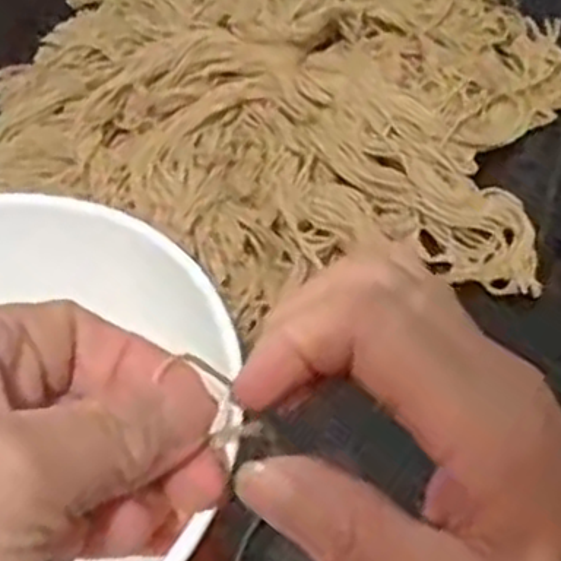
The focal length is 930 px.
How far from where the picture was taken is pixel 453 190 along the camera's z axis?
469mm

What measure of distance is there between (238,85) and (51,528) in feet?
1.092

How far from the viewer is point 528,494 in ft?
0.706

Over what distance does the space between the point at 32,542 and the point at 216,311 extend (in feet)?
0.363

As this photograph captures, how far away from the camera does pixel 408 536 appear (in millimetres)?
223

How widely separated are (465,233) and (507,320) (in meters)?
0.049

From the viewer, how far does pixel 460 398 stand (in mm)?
222

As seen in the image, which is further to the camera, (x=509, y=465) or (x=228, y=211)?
(x=228, y=211)

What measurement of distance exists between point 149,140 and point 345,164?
0.338 ft

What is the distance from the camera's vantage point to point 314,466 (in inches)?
8.93

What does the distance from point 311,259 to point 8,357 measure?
237mm

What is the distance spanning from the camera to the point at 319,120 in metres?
0.474

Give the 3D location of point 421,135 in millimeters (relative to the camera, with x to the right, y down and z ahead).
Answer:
(75, -77, 485)

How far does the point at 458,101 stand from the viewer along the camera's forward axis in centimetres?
50.1

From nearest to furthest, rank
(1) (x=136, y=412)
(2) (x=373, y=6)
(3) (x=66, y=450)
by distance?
(3) (x=66, y=450) < (1) (x=136, y=412) < (2) (x=373, y=6)

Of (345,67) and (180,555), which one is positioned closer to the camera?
(180,555)

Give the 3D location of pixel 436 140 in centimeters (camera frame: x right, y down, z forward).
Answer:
(8.3, -7.4, 48.7)

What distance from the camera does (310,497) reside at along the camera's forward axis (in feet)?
0.737

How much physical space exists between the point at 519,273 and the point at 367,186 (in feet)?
0.284

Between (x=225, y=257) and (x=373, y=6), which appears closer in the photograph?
(x=225, y=257)

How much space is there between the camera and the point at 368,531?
8.77 inches

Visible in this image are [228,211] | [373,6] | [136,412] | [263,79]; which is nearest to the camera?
[136,412]

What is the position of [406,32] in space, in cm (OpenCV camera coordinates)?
(7.3, -14.3, 52.4)
